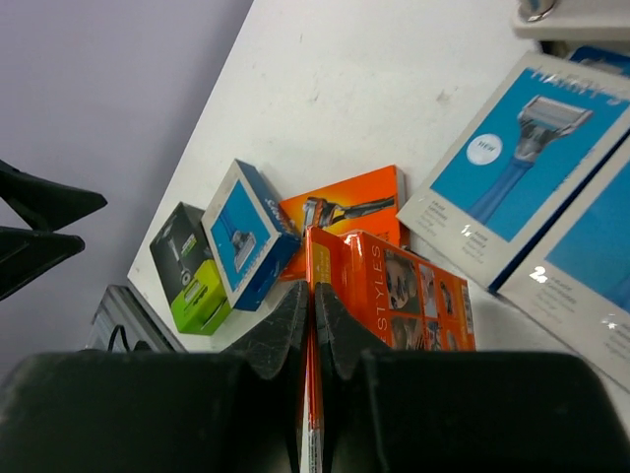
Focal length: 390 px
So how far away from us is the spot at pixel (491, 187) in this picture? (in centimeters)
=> 32.7
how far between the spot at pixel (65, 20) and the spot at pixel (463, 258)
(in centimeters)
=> 67.6
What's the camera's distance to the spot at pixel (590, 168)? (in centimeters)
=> 28.4
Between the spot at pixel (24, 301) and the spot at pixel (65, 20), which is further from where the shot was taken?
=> spot at pixel (24, 301)
